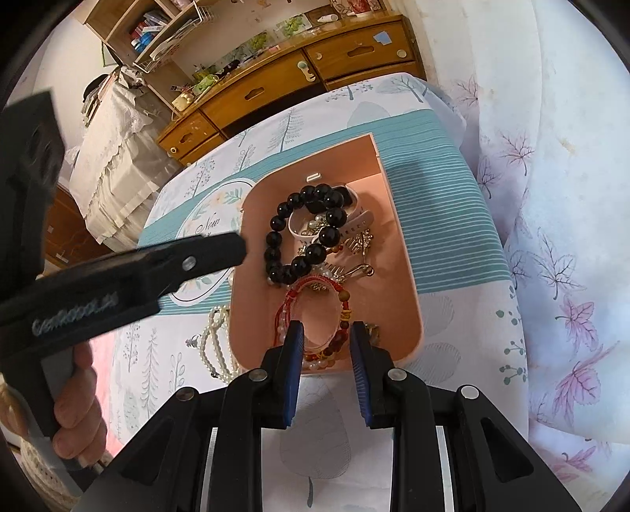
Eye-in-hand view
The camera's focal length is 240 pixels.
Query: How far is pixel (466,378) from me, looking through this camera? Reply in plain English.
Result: Pixel (466,378) is at a depth of 12.4cm.
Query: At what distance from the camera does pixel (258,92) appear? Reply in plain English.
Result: The z-distance from the camera to pixel (258,92) is 70.3cm.
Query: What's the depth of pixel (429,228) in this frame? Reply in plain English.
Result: Pixel (429,228) has a depth from the camera of 17.7cm.
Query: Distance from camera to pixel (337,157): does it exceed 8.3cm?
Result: yes
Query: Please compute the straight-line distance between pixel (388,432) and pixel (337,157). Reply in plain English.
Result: The Euclidean distance from pixel (388,432) to pixel (337,157) measures 22.4cm.
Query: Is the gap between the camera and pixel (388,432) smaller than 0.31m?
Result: yes
